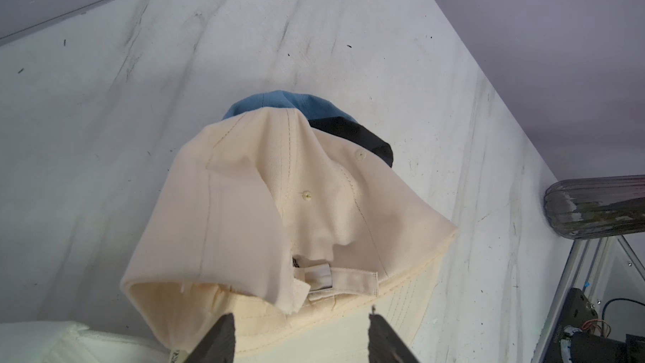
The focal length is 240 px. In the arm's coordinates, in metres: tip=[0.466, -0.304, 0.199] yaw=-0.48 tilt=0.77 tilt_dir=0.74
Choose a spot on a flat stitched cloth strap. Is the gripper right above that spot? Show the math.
Flat stitched cloth strap: at (358, 282)
Where the gripper would land: (252, 282)
Gap right in the image ≈ 0.067 m
Gap up in the image ≈ 0.008 m
Image right, in the arm's axes = (cos(yaw), sin(yaw)) = (cos(-0.48), sin(-0.48)) = (0.887, -0.462)
Image up, in the arm's axes = (-sin(yaw), cos(yaw)) = (0.462, 0.887)
Move = gap right * image right + gap up * image up = 0.067 * (0.887, -0.462) + 0.008 * (0.462, 0.887) = (0.063, -0.024) m
New position = tip + move = (0.466, -0.304) + (0.063, -0.024) = (0.529, -0.328) m
Length of the move = sqrt(0.063^2 + (-0.024)^2) = 0.067 m
Lined up (within 0.02 m)? 0.067 >= 0.02, so no
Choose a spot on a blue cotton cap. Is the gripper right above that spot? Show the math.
Blue cotton cap: at (286, 100)
Where the gripper would land: (252, 282)
Gap right in the image ≈ 0.019 m
Gap up in the image ≈ 0.177 m
Image right, in the arm's axes = (cos(yaw), sin(yaw)) = (cos(-0.48), sin(-0.48)) = (0.887, -0.462)
Image up, in the arm's axes = (-sin(yaw), cos(yaw)) = (0.462, 0.887)
Move = gap right * image right + gap up * image up = 0.019 * (0.887, -0.462) + 0.177 * (0.462, 0.887) = (0.099, 0.148) m
New position = tip + move = (0.466, -0.304) + (0.099, 0.148) = (0.565, -0.156) m
Length of the move = sqrt(0.099^2 + 0.148^2) = 0.178 m
Lined up (within 0.02 m)? 0.178 >= 0.02, so no
